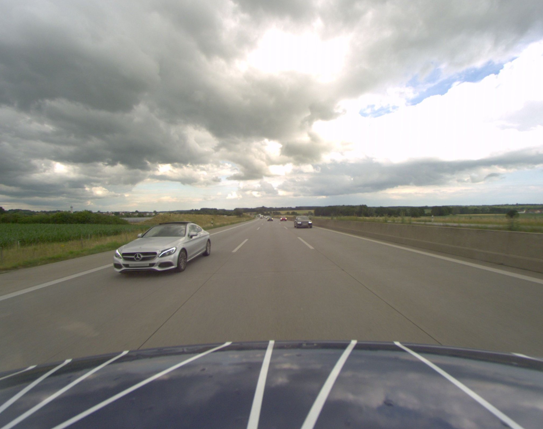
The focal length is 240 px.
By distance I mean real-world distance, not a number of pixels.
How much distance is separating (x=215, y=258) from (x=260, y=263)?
242 centimetres

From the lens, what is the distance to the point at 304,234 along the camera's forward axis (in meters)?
20.5

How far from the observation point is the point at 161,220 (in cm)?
6886

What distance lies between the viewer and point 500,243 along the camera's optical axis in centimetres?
668

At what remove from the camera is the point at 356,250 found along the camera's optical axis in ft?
34.9

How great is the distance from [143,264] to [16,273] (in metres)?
5.52

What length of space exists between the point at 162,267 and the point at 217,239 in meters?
12.0

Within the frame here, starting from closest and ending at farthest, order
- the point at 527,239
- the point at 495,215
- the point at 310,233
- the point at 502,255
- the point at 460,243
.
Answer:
the point at 527,239
the point at 502,255
the point at 460,243
the point at 310,233
the point at 495,215

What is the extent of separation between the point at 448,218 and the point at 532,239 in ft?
133

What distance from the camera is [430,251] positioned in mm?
9542

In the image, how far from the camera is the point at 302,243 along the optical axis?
13.8 metres

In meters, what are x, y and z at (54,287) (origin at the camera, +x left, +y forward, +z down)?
(5.62, 6.30, 1.89)

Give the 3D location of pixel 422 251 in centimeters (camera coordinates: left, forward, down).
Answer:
(-621, 996, 151)

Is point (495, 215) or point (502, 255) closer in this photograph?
point (502, 255)

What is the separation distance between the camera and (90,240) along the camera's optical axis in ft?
97.9

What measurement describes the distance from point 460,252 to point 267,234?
48.2 feet

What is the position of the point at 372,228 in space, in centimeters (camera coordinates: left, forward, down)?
(-638, 1538, 90)

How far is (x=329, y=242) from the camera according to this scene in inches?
553

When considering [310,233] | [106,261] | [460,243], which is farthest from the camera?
[310,233]

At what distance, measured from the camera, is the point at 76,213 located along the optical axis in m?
64.3

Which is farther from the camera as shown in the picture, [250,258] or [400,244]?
[400,244]

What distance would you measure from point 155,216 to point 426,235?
7324 cm

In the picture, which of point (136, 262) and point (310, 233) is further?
point (310, 233)
